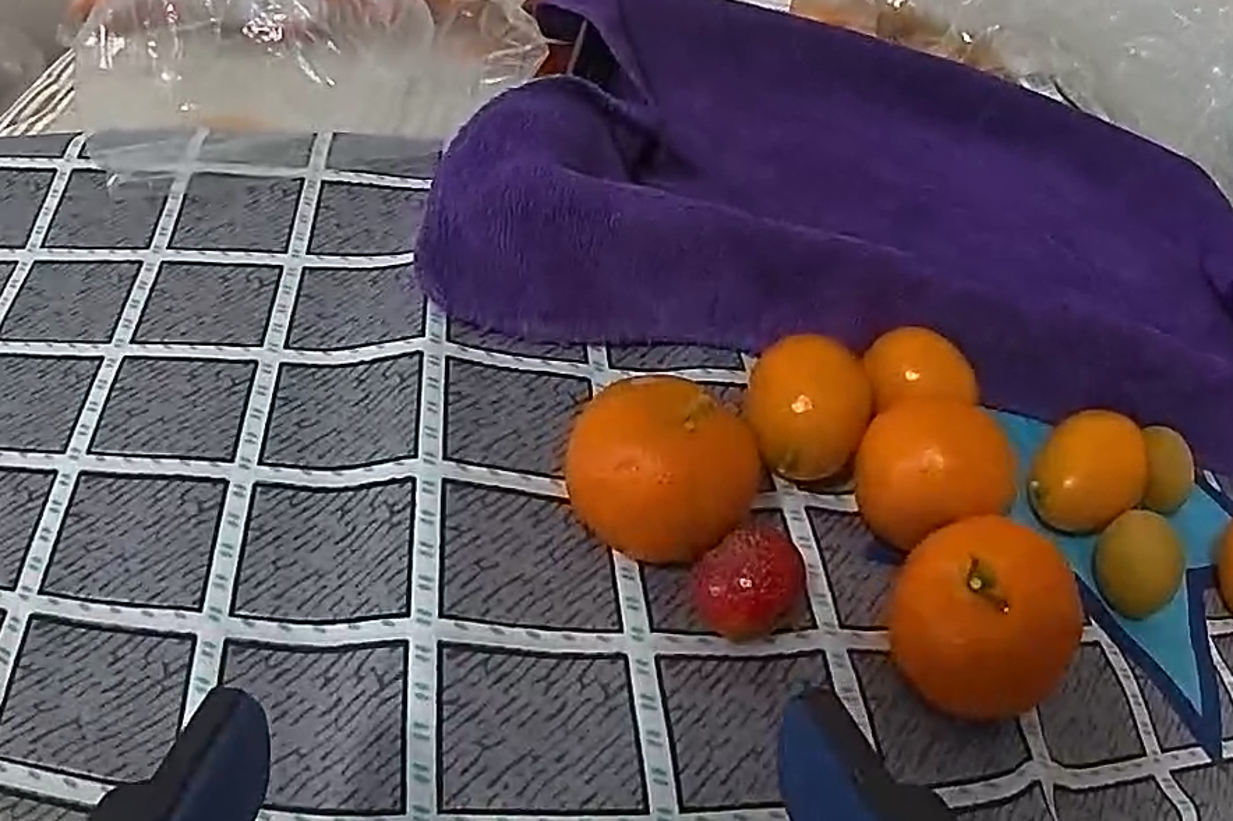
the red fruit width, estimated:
2.4 cm
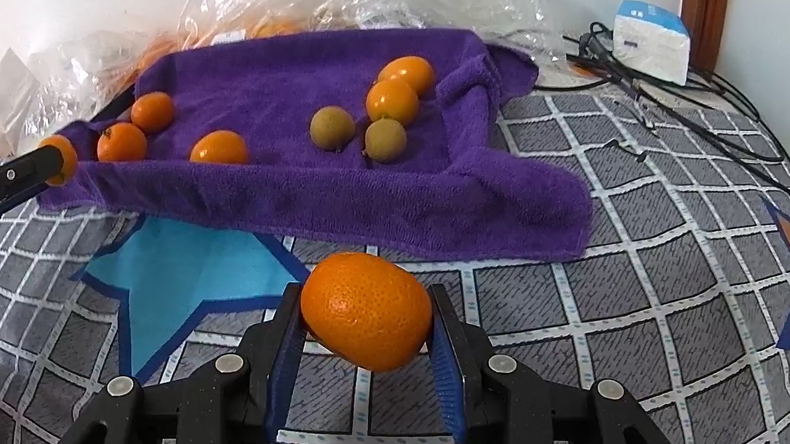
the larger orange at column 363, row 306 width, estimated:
3.7 cm
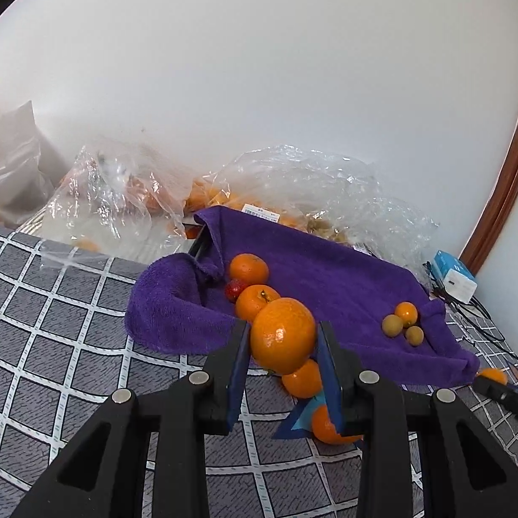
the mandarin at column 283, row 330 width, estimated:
2.9 cm
